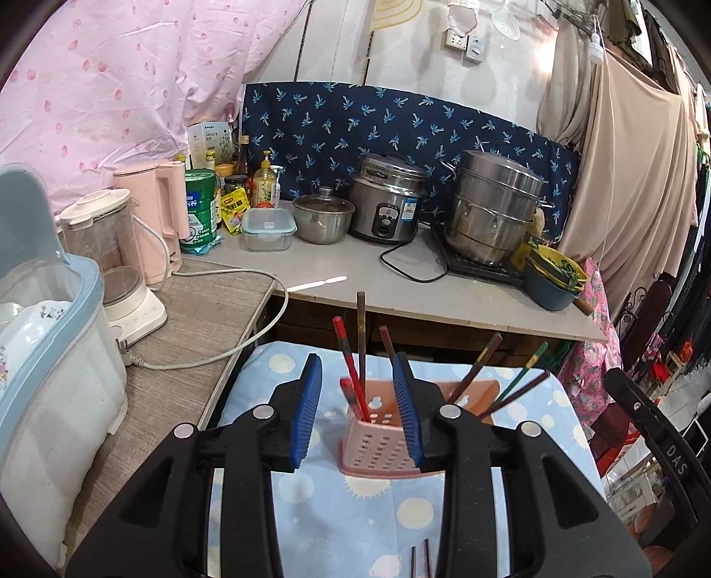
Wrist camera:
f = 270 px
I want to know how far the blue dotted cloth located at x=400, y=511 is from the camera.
26.4 cm.
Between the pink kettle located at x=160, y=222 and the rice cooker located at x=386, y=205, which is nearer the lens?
The pink kettle.
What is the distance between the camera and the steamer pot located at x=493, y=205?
66.9 cm.
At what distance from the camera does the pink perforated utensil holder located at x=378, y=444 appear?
25.7 cm.
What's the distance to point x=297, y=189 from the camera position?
109.0 cm.
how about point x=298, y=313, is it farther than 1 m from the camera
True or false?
False.
